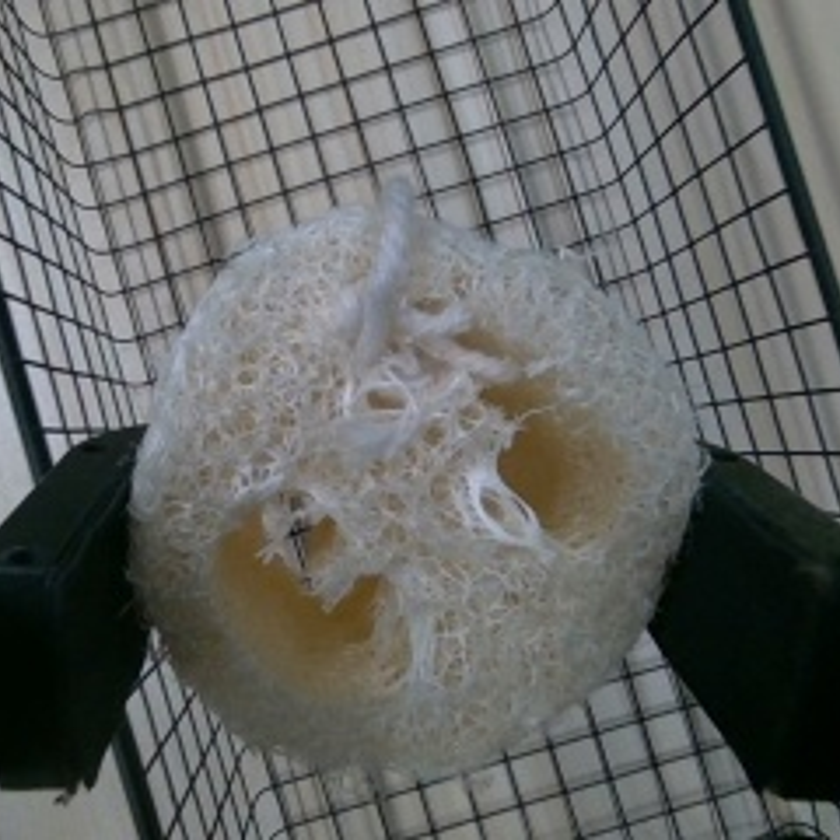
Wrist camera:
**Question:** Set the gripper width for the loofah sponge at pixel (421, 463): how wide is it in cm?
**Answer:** Something like 5 cm.

